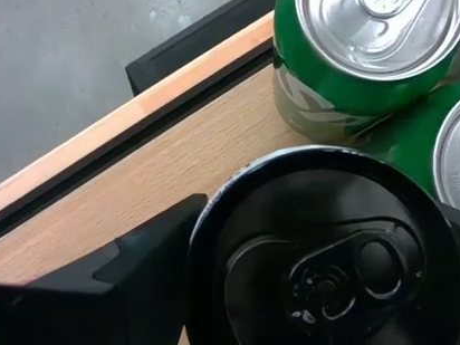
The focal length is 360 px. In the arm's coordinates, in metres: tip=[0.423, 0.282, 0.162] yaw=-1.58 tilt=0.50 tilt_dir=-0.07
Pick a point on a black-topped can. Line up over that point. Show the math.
Black-topped can: pixel (325, 261)
Spot straight below the gripper: (311, 210)
Gap right in the picture ≈ -0.002 m
Gap up in the picture ≈ -0.010 m
Picture right, in the arm's axes = (cos(yaw), sin(yaw)) = (cos(-1.58), sin(-1.58)) = (-0.009, -1.000)
Picture up, in the arm's axes = (-sin(yaw), cos(yaw)) = (1.000, -0.009)
Move = gap right × picture right + gap up × picture up = -0.002 × (-0.009, -1.000) + (-0.010) × (1.000, -0.009) = (-0.010, 0.002) m
New position = tip + move = (0.423, 0.282) + (-0.010, 0.002) = (0.413, 0.284) m
Distance to move = √((-0.010)² + 0.002²) = 0.010 m
Lined up already (within 0.02 m)? 0.010 < 0.02, so yes
